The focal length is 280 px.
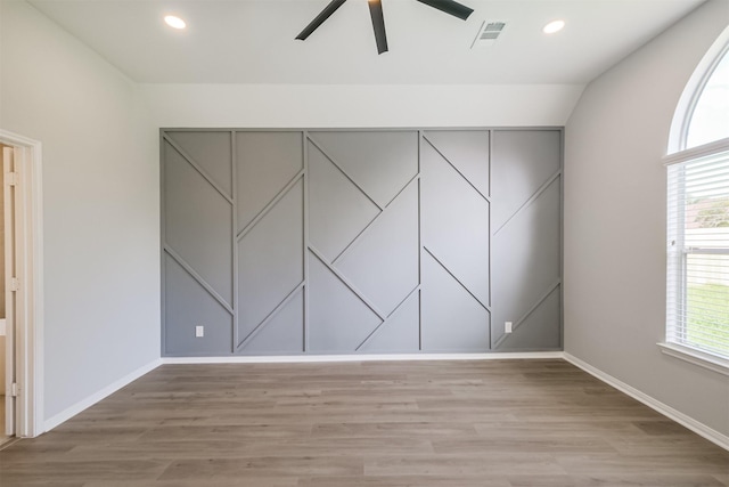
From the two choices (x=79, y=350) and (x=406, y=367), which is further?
(x=406, y=367)

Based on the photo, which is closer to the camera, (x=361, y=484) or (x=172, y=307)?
(x=361, y=484)

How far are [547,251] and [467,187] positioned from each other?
3.99 ft

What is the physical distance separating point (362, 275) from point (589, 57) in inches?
118

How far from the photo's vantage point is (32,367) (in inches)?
79.2

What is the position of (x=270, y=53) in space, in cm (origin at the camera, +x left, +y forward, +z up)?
(81, 244, 164)

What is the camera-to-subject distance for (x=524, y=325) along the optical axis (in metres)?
3.35

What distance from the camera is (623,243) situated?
8.50 ft

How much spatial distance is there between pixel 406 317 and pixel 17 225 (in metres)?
3.36

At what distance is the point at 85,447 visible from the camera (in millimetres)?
1926

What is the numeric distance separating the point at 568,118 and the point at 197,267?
4.61 metres

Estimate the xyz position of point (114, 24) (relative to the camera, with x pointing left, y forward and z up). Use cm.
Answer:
(189, 214, 165)

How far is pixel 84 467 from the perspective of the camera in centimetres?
177

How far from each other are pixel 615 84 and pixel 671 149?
88 cm

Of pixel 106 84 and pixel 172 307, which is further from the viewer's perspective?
pixel 172 307

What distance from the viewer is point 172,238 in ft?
10.7

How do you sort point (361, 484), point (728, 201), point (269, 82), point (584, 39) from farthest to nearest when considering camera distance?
point (269, 82), point (584, 39), point (728, 201), point (361, 484)

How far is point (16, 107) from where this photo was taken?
1.89m

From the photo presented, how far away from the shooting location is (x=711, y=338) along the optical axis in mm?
1997

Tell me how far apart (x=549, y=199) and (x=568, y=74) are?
1278 millimetres

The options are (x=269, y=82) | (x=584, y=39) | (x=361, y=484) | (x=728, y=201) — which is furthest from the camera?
(x=269, y=82)

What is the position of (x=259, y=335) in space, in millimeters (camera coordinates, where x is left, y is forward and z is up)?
(1216, 3268, -1065)

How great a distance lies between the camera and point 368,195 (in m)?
3.29
